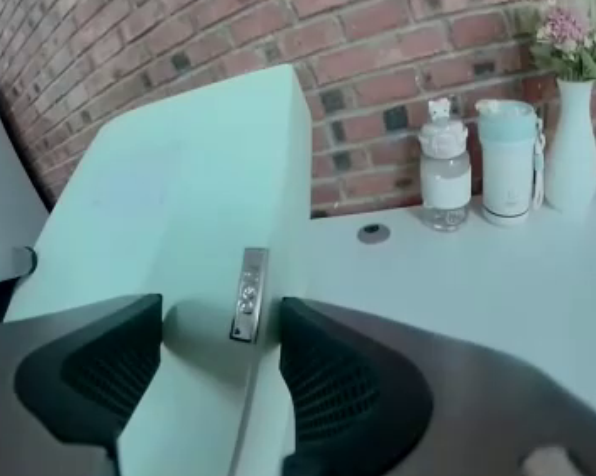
**Let me check the distance from the small metal clasp at 252,297 to the board at 183,186.
A. 40 millimetres
B. 62 millimetres**
B

**How much is the distance from the point at 142,225 to the point at 314,46?
A. 188 millimetres
B. 87 millimetres
C. 884 millimetres
D. 408 millimetres**
D

**Looking at this photo, what's the depth of the board at 183,186?
A. 491 millimetres
B. 1026 millimetres
C. 235 millimetres
D. 113 millimetres**
D

**Does the camera see the point at 16,21 at a greater distance than the small metal clasp at 252,297?
A. Yes
B. No**
A

**If you stretched a string from the point at 257,243 straight to the point at 29,139, how long would it be?
A. 2185 millimetres
B. 1089 millimetres**
B

**Is the point at 5,26 further away from the camera than the point at 29,139?
A. Yes
B. No**
B

**How far into the scene is the point at 257,243, counting from the camera?
A. 103 millimetres
B. 153 millimetres**
A

